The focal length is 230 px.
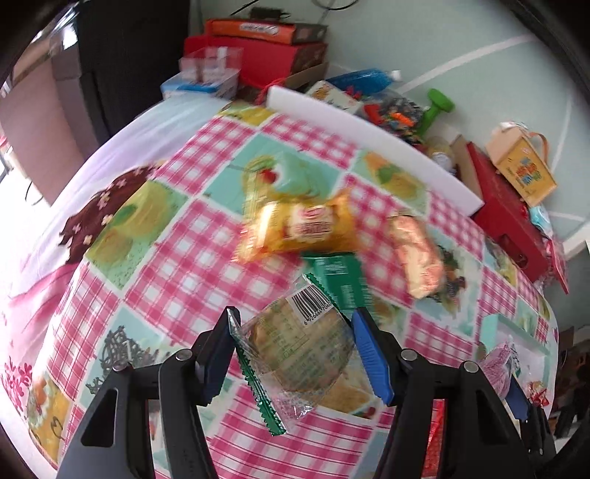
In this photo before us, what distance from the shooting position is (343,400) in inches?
6.16

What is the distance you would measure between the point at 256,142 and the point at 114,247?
0.197m

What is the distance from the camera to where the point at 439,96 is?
1.144 ft

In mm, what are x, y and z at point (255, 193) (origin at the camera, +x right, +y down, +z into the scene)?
(-32, -49, 179)

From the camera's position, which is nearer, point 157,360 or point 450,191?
point 157,360

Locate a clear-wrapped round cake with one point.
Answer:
(298, 350)

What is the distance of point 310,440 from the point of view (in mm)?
136

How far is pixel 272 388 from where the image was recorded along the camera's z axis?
0.086 metres

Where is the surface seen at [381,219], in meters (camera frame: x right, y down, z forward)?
(0.100, -0.038, 0.242)

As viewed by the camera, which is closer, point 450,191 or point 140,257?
point 140,257

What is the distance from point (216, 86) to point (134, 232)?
0.327 m

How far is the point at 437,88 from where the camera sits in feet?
1.201

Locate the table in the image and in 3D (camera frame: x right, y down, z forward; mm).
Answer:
(184, 258), at (-95, 4, 181)

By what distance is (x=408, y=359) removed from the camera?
0.068 meters

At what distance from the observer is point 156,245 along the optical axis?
180 mm

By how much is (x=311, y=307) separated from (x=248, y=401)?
0.102m

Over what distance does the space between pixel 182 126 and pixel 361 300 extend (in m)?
0.306

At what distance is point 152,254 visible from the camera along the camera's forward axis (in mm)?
176

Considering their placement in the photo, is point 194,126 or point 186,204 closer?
point 186,204
